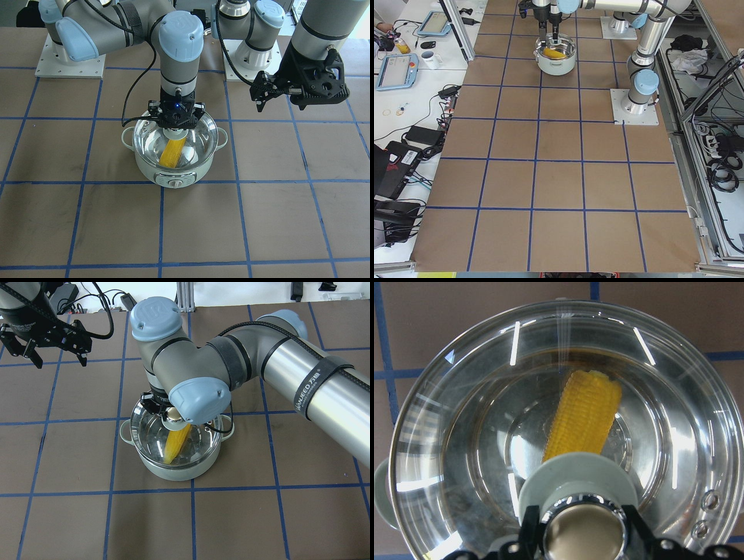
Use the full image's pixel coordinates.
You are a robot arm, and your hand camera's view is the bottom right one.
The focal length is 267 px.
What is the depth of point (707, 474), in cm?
20.2
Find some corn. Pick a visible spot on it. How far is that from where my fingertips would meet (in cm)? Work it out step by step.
Where the fingertips would meet: pixel (580, 519), depth ≈ 16.0 cm
Corn: pixel (585, 418), depth ≈ 22.2 cm
Ahead = object depth - fingertip depth = 22.2 - 16.0 = 6.2 cm
Right of the fingertips ≈ 0.8 cm
Down from the fingertips ≈ -6.1 cm
Total distance = √(ahead² + right² + down²) = √(6.2² + 0.8² + (-6.1)²) = 8.7 cm
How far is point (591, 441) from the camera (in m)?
0.226
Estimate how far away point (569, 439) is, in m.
0.227
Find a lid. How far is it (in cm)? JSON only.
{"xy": [478, 397], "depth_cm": 20.7}
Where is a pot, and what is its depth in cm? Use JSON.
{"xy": [461, 427], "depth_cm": 21.2}
